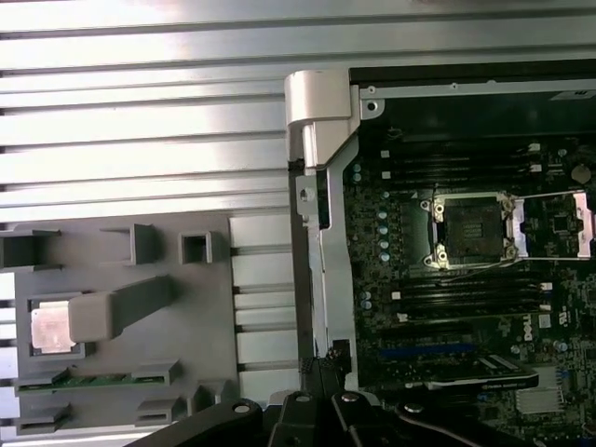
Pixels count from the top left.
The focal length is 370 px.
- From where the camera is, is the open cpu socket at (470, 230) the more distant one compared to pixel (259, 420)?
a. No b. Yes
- b
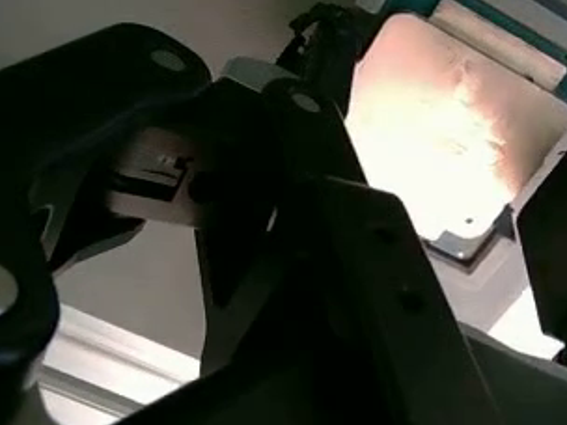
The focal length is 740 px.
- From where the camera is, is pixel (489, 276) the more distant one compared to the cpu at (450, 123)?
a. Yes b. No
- a
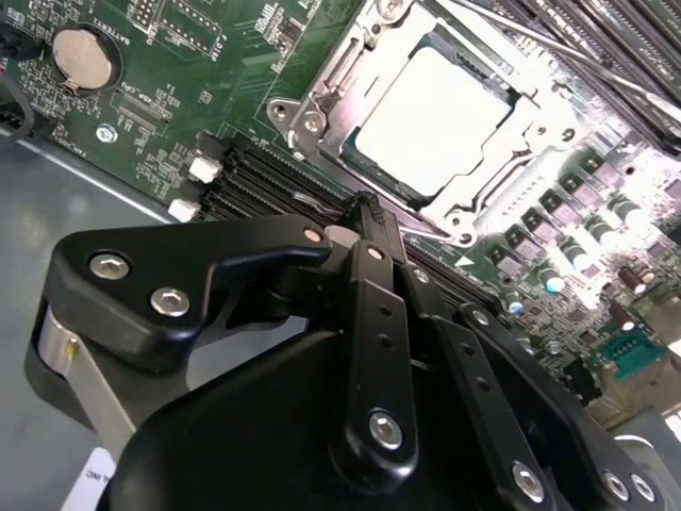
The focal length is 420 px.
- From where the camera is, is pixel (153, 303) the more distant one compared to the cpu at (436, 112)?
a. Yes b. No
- b
